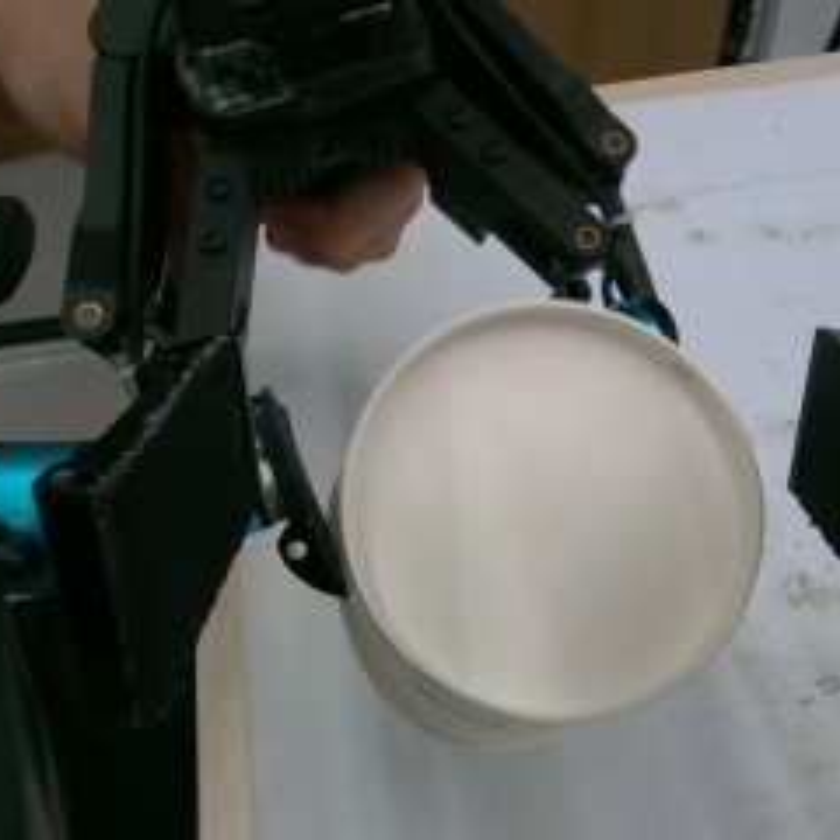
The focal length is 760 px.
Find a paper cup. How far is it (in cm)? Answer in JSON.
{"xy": [551, 509], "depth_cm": 9.6}
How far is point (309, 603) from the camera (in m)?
0.242
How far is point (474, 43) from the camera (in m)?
0.146
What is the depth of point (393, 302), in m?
0.361
